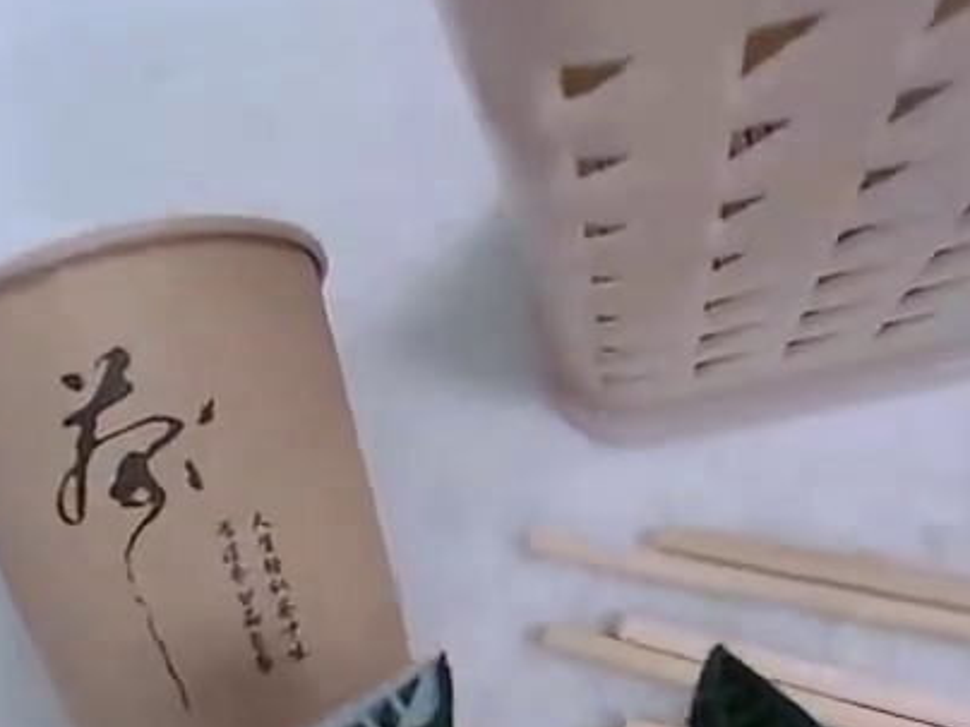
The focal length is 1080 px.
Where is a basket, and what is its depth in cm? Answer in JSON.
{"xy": [824, 152], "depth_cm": 11.2}
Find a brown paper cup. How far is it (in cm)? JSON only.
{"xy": [135, 397], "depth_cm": 15.4}
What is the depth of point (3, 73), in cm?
24.7
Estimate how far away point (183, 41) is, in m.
0.243
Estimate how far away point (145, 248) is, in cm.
15.4
